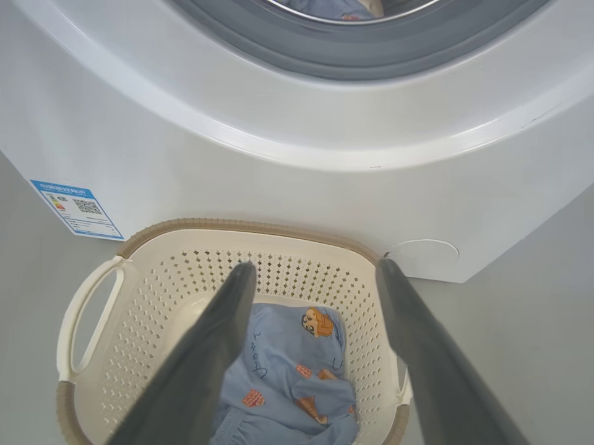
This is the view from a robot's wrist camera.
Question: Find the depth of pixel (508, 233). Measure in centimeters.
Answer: That's 34.9cm.

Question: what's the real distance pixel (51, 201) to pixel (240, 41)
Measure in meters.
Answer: roughly 0.311m

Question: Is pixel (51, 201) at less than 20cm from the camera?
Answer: No.

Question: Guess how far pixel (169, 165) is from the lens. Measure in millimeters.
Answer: I'd say 304mm.

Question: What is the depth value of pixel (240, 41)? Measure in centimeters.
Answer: Approximately 21.8cm.

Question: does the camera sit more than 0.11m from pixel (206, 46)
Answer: Yes.

